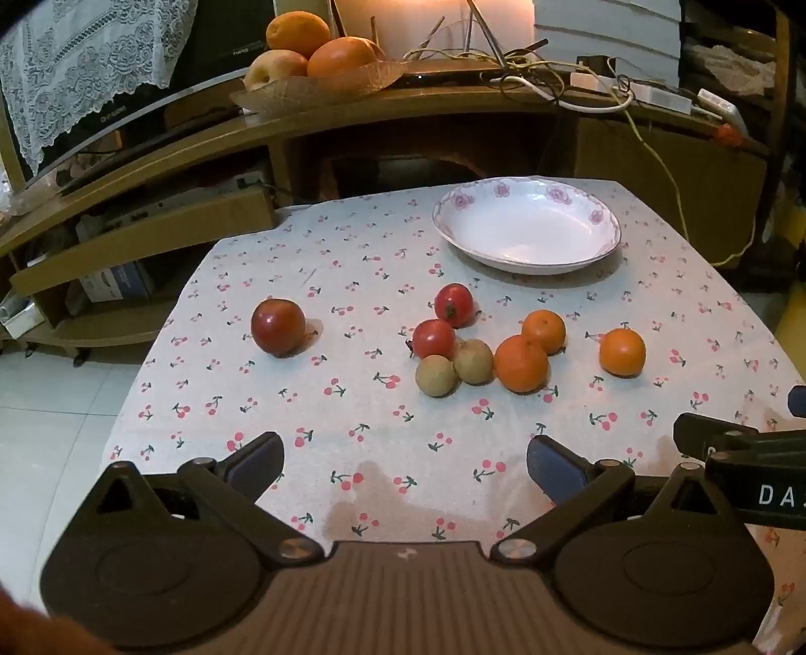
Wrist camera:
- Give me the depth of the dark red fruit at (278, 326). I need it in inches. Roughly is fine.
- ~9 inches
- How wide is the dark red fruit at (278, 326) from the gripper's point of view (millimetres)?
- ~37 millimetres
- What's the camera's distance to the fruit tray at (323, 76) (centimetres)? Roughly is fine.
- ~30 centimetres
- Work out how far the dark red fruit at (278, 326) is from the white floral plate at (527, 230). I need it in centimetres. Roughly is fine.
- ~23 centimetres
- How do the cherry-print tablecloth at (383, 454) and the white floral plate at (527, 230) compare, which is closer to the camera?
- the cherry-print tablecloth
